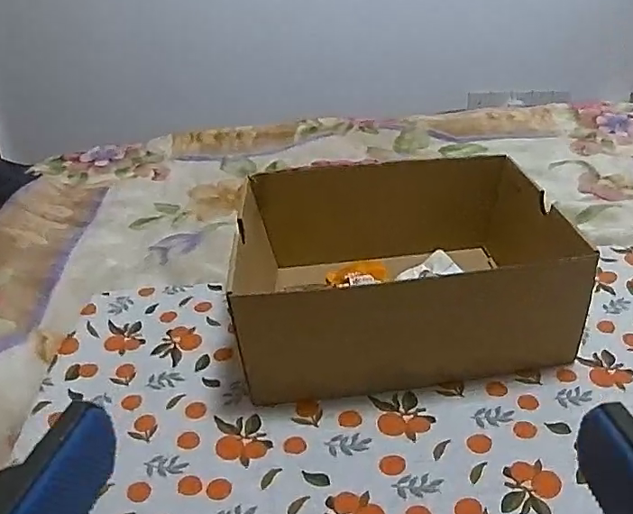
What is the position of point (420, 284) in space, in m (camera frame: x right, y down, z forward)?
(0.079, 0.021, 0.419)

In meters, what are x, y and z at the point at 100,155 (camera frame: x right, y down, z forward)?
(-0.460, -0.212, 1.102)

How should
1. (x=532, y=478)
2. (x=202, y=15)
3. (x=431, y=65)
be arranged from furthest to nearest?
1. (x=431, y=65)
2. (x=202, y=15)
3. (x=532, y=478)

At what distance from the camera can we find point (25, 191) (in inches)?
34.57

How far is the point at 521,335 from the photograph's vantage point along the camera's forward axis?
459 mm

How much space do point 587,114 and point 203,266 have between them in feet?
3.001

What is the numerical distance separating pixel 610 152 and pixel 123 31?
1.584 metres

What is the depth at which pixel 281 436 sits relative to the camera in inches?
17.69

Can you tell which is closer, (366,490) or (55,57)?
(366,490)

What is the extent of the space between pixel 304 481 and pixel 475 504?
132 mm

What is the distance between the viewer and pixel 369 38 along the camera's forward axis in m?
1.820

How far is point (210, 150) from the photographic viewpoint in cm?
111.8

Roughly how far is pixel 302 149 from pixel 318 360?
2.317 ft

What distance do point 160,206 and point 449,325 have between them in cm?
63.6

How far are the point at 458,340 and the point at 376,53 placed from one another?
62.99 inches

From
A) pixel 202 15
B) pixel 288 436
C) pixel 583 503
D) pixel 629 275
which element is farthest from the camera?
pixel 202 15

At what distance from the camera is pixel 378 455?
42.3 cm

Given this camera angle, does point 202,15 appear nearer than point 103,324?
No

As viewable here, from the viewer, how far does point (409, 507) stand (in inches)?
14.80

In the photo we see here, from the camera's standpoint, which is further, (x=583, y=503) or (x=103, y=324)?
(x=103, y=324)

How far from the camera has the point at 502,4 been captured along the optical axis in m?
1.762

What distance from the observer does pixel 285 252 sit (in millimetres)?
667

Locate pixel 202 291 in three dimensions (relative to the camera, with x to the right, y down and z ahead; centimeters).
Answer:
(-13.6, 4.1, 65.1)
